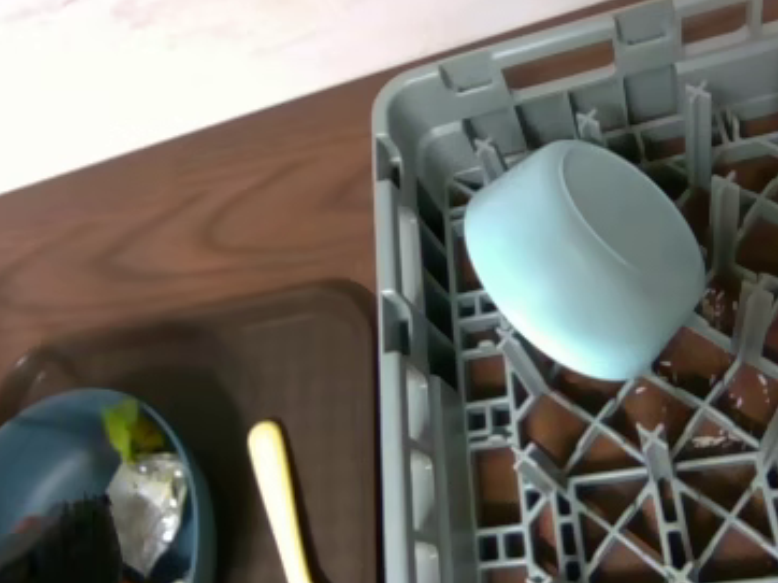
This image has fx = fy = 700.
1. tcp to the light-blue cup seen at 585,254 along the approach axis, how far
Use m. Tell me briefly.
About 0.211 meters, forward only.
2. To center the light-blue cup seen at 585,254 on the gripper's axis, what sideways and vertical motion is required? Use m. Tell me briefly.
It's 0.058 meters right and 0.037 meters down.
